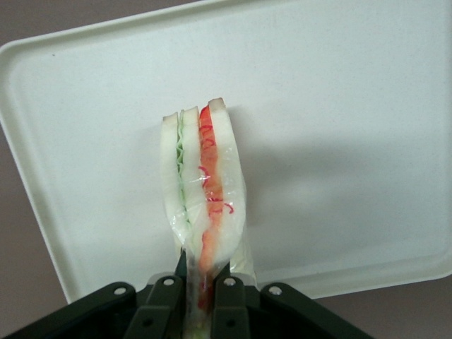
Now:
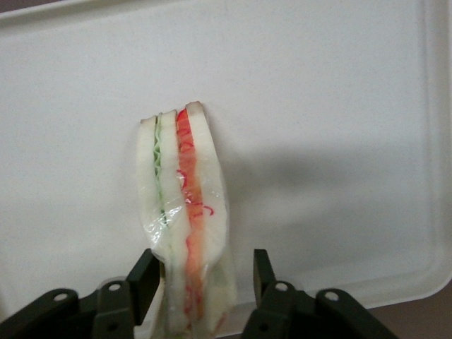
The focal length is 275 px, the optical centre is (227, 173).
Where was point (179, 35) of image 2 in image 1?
[232, 43]
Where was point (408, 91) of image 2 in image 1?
[434, 94]
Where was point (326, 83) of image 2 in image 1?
[360, 86]
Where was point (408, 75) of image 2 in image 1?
[435, 79]
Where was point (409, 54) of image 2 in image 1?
[437, 60]
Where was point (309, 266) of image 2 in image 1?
[338, 248]
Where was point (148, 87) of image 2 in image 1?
[203, 88]
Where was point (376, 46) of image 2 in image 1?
[406, 53]
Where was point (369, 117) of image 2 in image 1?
[397, 117]
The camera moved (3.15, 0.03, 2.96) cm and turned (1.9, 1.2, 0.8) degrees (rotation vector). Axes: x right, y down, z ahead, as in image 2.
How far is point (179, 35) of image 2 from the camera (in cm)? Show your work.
In image 1: (232, 43)
Lens distortion: small
Corrected for the turn = (232, 43) rotated by (-1.9, -1.2, -0.8) degrees = (224, 54)
Parallax in x = 224 - 179 = 45 px
Pixels from centre = 224 - 227 = -3 px
Depth = (focal length · move right - pixels from centre · move ahead) / parallax = (275 · 3.15 - (-3) · 2.96) / 45 = (866.25 - (-8.88)) / 45 = 875.13 / 45 = 19.4 cm
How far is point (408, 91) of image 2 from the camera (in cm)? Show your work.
In image 1: (434, 94)
Lens distortion: small
Corrected for the turn = (434, 94) rotated by (-1.9, -1.2, -0.8) degrees = (422, 102)
Parallax in x = 422 - 408 = 14 px
Pixels from centre = 422 - 227 = 195 px
Depth = (focal length · move right - pixels from centre · move ahead) / parallax = (275 · 3.15 - 195 · 2.96) / 14 = (866.25 - 577.2) / 14 = 289.05 / 14 = 20.6 cm
